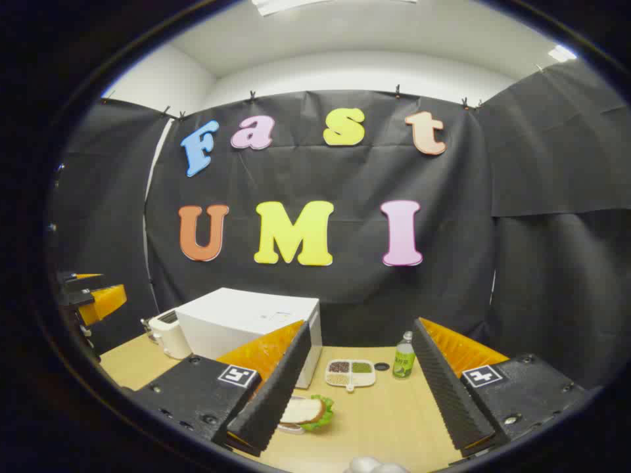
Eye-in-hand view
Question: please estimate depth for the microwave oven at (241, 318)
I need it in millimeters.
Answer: 533 mm

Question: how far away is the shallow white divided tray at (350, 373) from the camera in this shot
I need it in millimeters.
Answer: 549 mm

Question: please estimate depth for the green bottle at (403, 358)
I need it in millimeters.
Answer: 464 mm

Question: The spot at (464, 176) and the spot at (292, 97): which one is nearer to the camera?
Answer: the spot at (464, 176)

